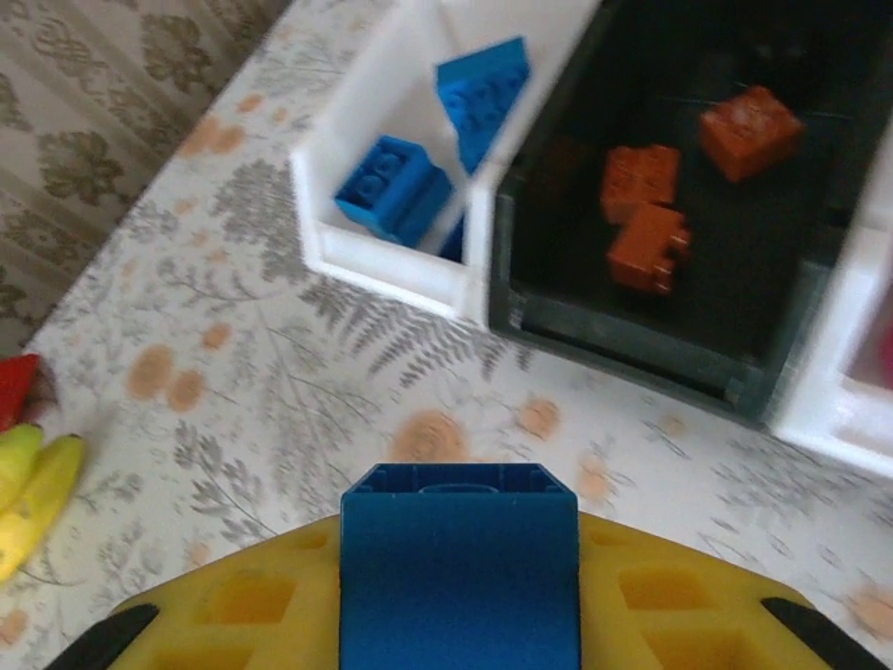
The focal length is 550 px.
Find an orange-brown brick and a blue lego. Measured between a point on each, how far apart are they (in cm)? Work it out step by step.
Orange-brown brick: pixel (748, 133), depth ~ 25.0 cm
Blue lego: pixel (461, 554), depth ~ 7.3 cm
Difference in the image plane ~ 18.4 cm
Depth difference = 25.0 - 7.3 = 17.7 cm
Straight-line distance = sqrt(difference in the image plane**2 + depth difference**2) = sqrt(18.4**2 + 17.7**2) = 25.5 cm
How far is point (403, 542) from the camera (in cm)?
7.3
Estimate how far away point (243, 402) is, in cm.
32.4
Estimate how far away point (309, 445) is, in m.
0.294
